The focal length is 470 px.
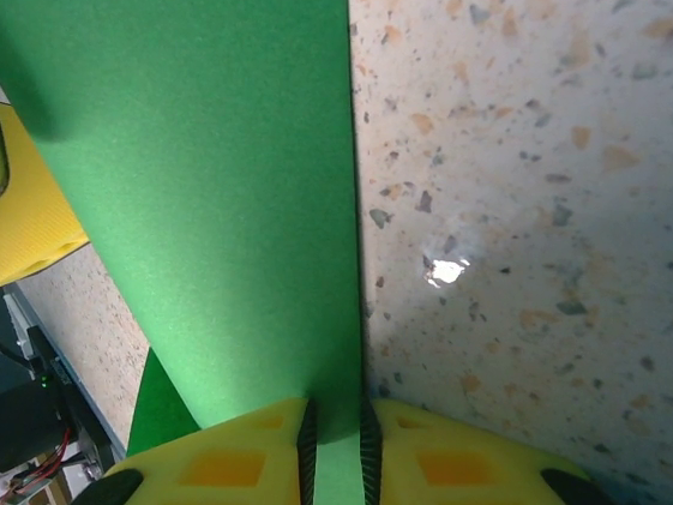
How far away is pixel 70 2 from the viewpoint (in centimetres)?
7.4

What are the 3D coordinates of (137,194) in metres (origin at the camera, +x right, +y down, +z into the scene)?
(-0.038, -0.011, 0.089)

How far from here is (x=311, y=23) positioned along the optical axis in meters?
0.069

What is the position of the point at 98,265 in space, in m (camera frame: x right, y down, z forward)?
(-0.114, 0.006, 0.224)

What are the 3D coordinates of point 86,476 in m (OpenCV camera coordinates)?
(-0.241, 0.217, 0.450)

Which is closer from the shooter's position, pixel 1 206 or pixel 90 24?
pixel 90 24

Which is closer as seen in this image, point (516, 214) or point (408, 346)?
point (516, 214)

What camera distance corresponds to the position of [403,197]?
0.073m

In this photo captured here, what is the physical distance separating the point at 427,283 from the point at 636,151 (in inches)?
1.36

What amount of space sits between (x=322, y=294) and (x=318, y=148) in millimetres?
27

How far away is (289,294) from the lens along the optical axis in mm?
87

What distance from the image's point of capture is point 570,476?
61 millimetres

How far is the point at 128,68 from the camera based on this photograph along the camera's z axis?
0.253 feet

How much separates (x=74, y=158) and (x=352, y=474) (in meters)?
0.086

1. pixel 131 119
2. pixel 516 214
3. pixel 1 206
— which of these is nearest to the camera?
pixel 516 214

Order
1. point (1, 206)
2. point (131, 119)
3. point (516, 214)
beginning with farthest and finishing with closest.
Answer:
point (1, 206) → point (131, 119) → point (516, 214)

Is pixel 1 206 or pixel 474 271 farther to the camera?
pixel 1 206

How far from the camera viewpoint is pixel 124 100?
0.080 metres

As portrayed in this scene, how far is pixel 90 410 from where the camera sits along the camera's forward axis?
374 mm

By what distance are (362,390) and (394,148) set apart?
0.163 ft

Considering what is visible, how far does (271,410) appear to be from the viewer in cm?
8.2
